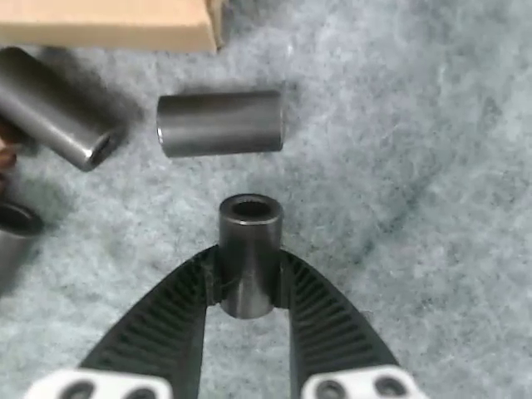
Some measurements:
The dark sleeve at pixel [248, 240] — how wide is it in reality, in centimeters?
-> 1.8 cm.
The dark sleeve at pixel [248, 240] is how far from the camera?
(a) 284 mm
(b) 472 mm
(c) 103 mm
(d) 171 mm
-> c
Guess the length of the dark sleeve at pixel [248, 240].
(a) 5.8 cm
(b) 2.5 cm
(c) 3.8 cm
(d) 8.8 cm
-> c
